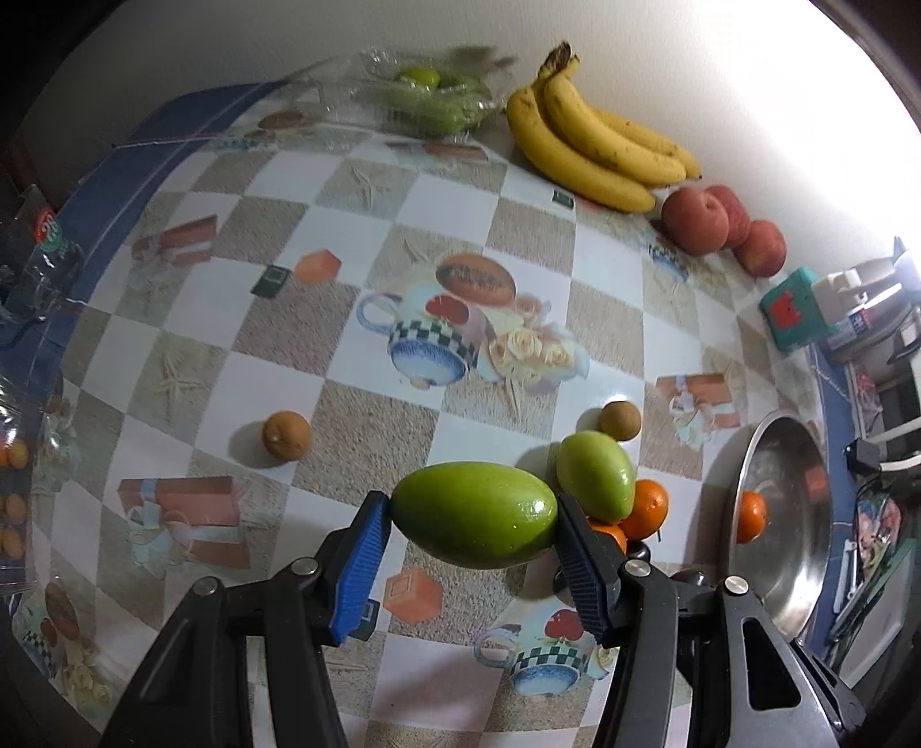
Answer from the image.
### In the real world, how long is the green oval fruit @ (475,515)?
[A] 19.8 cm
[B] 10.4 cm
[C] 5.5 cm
[C]

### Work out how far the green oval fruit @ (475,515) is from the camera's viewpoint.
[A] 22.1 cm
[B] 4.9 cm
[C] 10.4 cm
[C]

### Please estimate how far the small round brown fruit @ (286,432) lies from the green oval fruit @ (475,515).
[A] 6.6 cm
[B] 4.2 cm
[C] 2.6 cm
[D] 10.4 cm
[D]

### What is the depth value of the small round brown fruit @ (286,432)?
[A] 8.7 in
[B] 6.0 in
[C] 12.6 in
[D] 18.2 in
[B]

